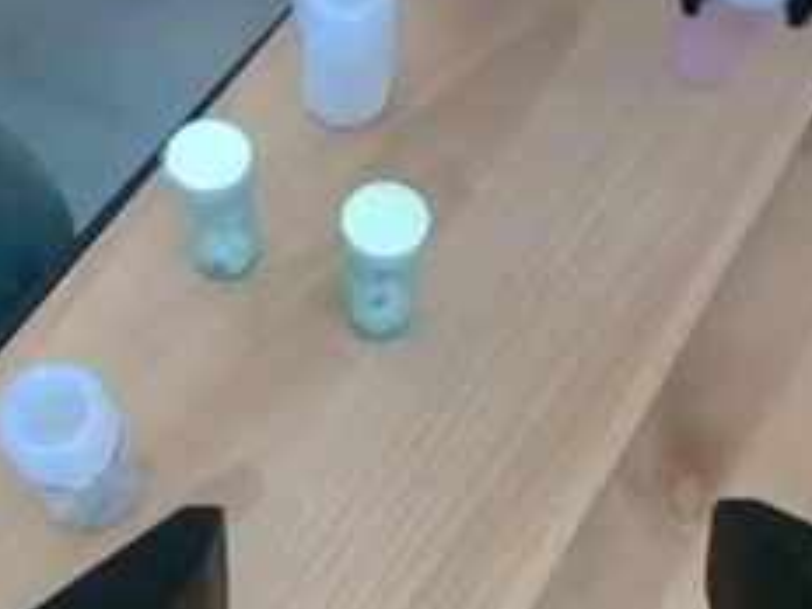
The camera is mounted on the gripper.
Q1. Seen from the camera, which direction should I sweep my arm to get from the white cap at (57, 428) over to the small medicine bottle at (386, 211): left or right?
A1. right

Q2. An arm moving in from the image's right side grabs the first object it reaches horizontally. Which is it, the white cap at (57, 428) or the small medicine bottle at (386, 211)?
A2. the small medicine bottle

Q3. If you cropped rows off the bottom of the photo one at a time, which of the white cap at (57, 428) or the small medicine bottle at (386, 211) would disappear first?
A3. the white cap

